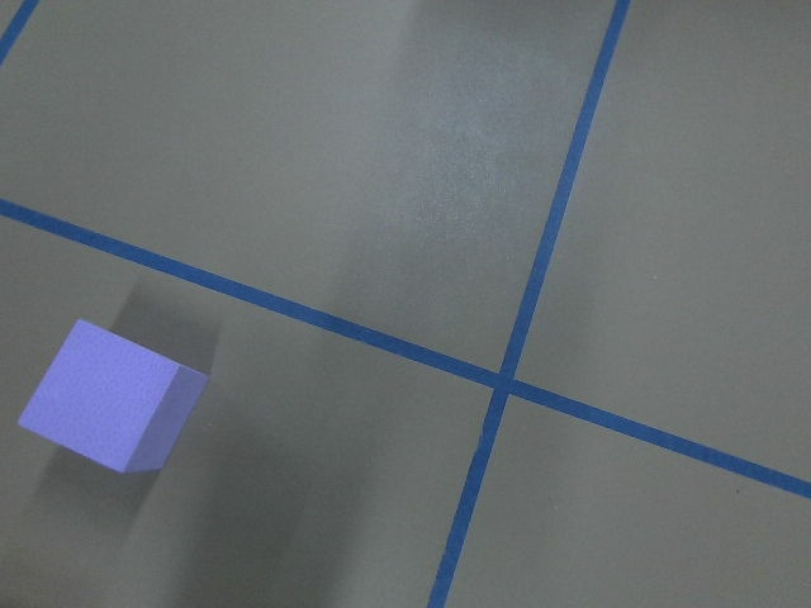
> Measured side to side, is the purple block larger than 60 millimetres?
Yep.
